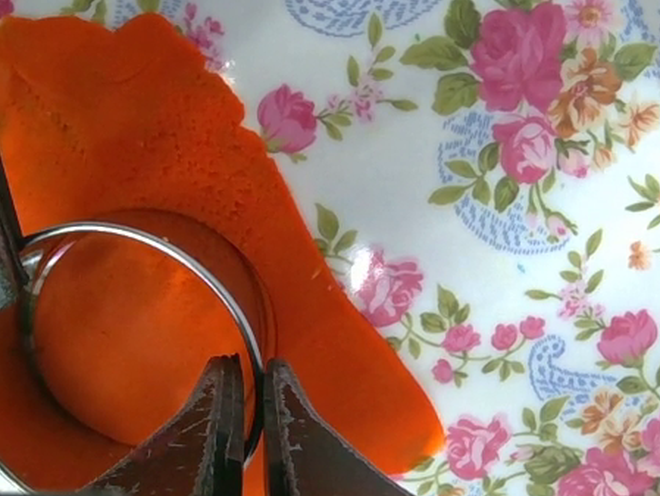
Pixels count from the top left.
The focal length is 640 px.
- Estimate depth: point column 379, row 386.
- about 17.2 centimeters
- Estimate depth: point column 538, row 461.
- about 18.3 centimeters
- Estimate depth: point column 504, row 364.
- about 17.5 centimeters
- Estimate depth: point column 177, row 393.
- about 16.5 centimeters
